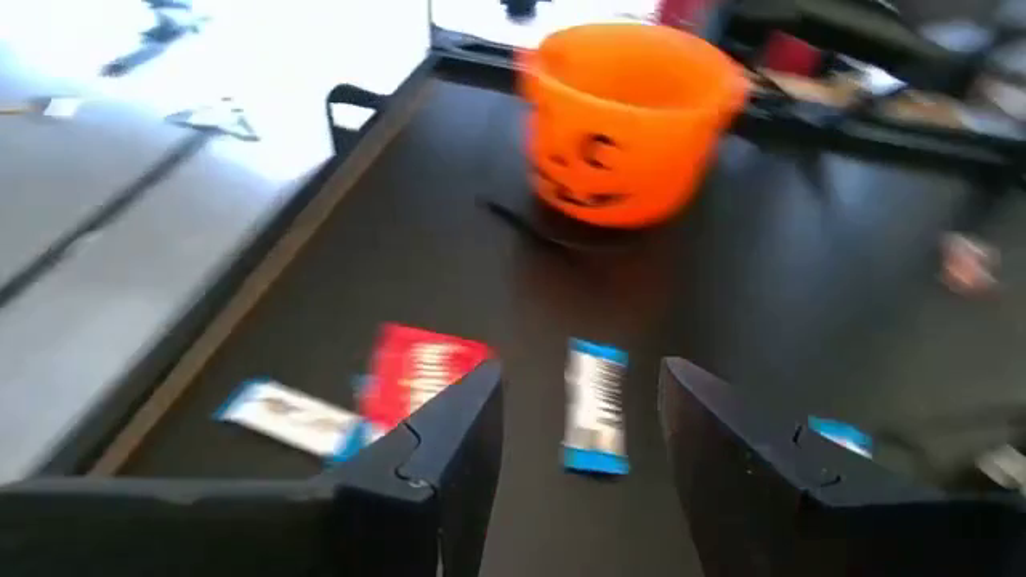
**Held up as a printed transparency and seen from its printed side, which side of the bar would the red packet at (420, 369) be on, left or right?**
left

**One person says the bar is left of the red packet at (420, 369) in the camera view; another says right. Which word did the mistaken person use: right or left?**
left

